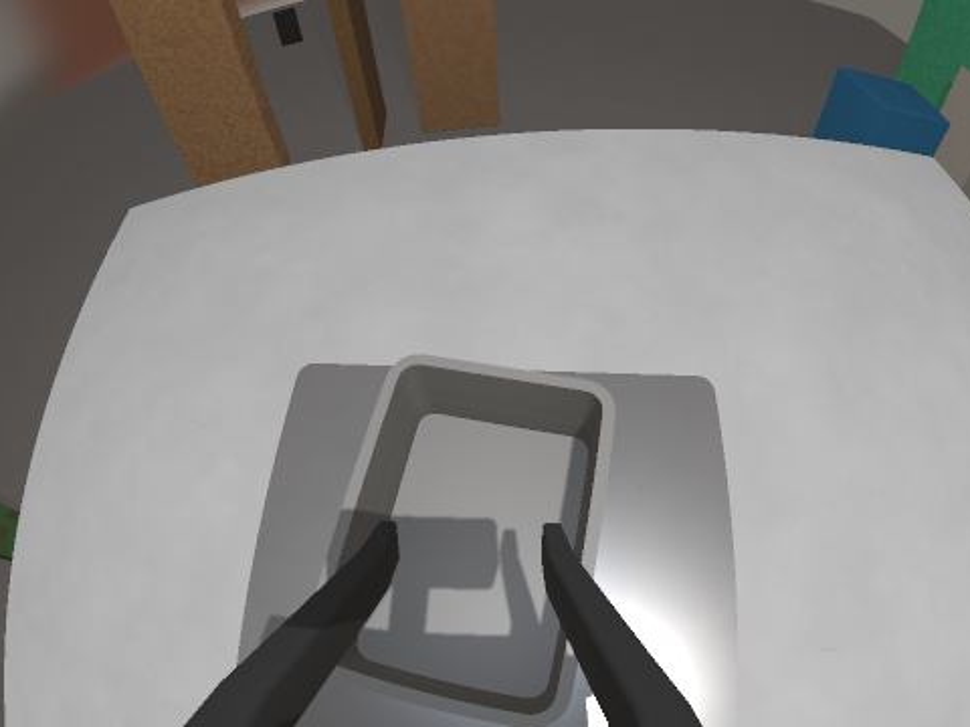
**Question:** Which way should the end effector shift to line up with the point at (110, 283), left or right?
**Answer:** Left

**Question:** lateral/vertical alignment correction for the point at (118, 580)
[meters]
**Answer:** Left: 0.217 m, down: 0.086 m

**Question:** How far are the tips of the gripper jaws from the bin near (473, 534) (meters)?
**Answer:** Roughly 0.089 m

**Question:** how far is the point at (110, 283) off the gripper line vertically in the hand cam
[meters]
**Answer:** Up: 0.089 m

